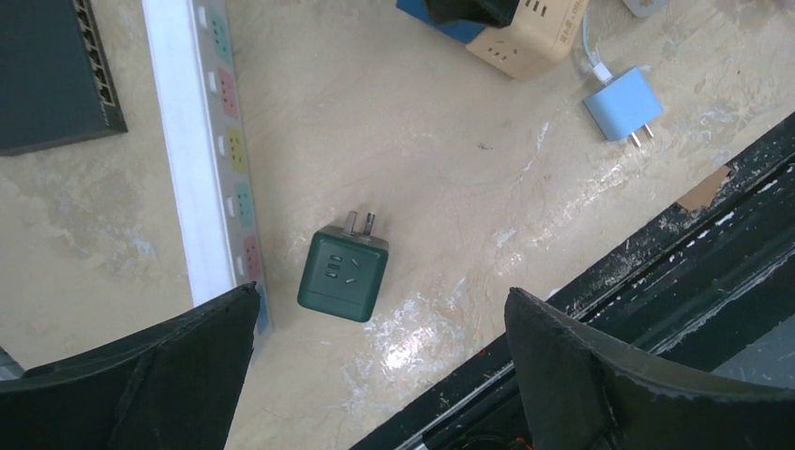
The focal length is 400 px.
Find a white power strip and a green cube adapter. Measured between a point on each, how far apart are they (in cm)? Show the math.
White power strip: pixel (202, 150), depth: about 25.6 cm
Green cube adapter: pixel (341, 275), depth: about 28.9 cm
Offset across the image: about 11.8 cm
Depth offset = 28.9 - 25.6 = 3.3 cm
Total distance = sqrt(offset across the image^2 + depth offset^2) = sqrt(11.8^2 + 3.3^2) = 12.3 cm
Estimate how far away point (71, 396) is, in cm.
6.1
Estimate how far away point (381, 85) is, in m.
0.330
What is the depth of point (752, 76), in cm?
33.6
